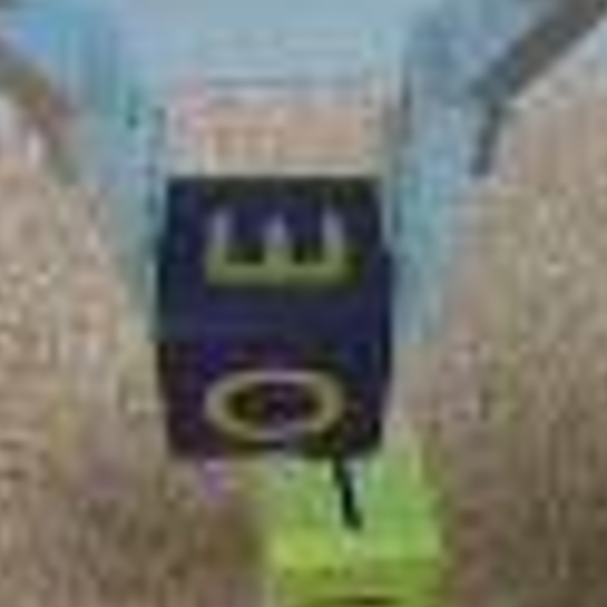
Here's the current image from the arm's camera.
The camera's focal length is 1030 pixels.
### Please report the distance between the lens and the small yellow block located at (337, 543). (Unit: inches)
It's about 7.9 inches away.

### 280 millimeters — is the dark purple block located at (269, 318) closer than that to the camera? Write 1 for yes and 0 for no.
1

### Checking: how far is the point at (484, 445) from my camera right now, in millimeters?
It's about 265 millimeters away.

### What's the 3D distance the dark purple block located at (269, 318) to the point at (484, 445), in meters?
Around 0.114 meters.

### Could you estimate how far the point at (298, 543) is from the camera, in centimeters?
Looks like 20.0 centimeters.

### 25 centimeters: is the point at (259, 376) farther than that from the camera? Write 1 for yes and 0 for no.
0

